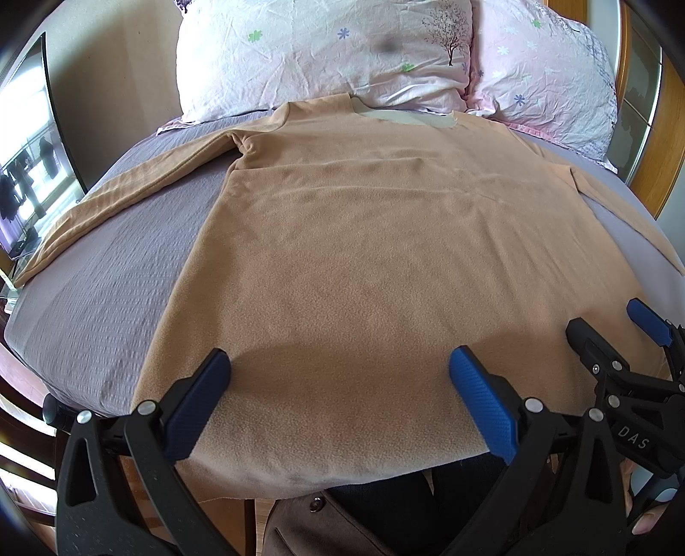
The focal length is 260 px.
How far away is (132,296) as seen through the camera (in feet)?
0.443

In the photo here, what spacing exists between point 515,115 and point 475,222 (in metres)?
0.418

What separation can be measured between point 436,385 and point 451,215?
0.124 metres

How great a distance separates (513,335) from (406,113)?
1.213 ft

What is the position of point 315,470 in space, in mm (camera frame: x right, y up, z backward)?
(-9, -76, -86)

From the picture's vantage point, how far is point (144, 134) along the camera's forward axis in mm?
480

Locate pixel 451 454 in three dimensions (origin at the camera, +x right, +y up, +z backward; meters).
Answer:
(0.048, -0.074, -0.087)

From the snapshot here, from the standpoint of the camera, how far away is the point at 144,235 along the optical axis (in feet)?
0.564

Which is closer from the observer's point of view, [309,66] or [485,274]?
[485,274]

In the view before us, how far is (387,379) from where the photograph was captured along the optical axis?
4.19 inches

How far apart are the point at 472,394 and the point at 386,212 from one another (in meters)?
0.129

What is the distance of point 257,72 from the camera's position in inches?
11.50

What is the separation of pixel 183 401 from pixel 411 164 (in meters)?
0.243

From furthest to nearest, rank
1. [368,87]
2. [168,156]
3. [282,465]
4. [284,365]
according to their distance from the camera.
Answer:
[368,87] → [168,156] → [284,365] → [282,465]

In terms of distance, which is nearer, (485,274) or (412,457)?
(412,457)

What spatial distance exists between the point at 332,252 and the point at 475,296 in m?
0.086

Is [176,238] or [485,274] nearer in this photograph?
[485,274]

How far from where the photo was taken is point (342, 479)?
8.7cm

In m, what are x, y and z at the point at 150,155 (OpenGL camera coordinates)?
(-0.291, 0.195, -0.292)

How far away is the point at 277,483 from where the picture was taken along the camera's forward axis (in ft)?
0.278

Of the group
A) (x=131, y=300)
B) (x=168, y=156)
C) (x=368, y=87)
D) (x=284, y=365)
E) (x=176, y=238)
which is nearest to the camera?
(x=284, y=365)

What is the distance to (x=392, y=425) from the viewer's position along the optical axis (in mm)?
94

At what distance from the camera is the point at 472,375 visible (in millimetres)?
86
